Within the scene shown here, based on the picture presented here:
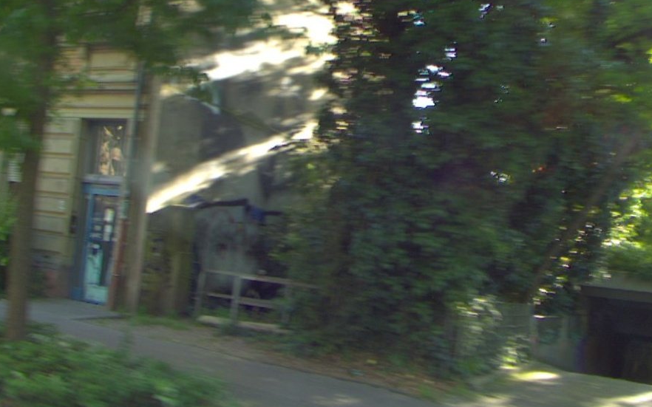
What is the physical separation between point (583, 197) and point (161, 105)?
9.59 m

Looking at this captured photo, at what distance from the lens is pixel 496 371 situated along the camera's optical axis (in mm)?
12194

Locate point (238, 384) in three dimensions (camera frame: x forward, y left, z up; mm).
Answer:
(8475, 1037, -2064)

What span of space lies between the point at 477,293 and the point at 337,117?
154 inches

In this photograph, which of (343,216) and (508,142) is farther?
(343,216)

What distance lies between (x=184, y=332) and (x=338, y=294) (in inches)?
118

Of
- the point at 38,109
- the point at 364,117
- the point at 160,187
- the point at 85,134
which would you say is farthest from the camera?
the point at 85,134

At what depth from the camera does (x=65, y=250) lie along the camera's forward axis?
14.5 meters

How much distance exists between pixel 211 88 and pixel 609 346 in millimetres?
27341

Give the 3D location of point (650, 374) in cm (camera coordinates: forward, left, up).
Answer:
(3771, -1697, -865)

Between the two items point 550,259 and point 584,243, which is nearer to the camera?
point 550,259

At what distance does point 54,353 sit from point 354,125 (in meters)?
6.06

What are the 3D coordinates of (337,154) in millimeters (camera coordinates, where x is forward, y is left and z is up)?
(11250, -170, 702)

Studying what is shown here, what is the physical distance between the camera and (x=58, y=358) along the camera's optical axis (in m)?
6.62

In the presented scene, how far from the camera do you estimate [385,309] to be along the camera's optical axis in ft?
35.4

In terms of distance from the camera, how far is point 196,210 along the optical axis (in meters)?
14.9

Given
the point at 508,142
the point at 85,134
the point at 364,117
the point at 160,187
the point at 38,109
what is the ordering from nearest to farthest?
the point at 38,109, the point at 508,142, the point at 364,117, the point at 160,187, the point at 85,134

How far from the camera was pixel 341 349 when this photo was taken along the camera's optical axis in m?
11.3

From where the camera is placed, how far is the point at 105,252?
47.6 ft

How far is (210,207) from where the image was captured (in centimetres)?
1533

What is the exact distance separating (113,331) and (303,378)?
12.5ft

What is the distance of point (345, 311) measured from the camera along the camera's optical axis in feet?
36.3

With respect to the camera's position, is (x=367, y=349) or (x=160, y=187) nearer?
(x=367, y=349)
